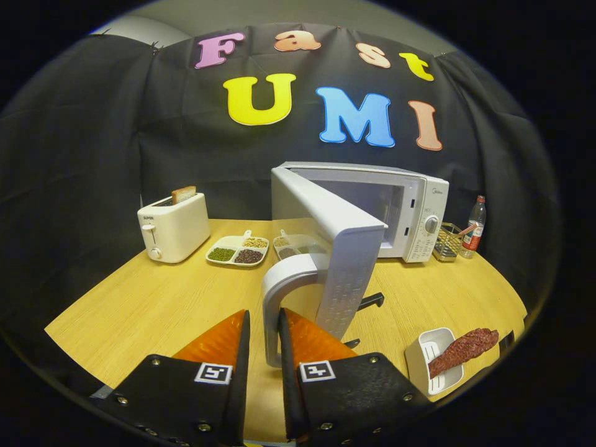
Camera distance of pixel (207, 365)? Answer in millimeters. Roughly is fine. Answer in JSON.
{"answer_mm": 60}
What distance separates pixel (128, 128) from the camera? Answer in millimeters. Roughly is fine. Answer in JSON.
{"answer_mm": 580}
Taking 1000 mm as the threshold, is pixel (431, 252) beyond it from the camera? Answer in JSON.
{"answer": false}
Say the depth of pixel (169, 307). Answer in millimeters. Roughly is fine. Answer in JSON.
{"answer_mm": 301}
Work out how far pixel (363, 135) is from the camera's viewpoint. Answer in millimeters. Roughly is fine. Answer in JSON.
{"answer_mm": 763}
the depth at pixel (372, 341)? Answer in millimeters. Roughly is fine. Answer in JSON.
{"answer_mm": 247}
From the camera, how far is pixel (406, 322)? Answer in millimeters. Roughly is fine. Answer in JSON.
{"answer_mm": 275}
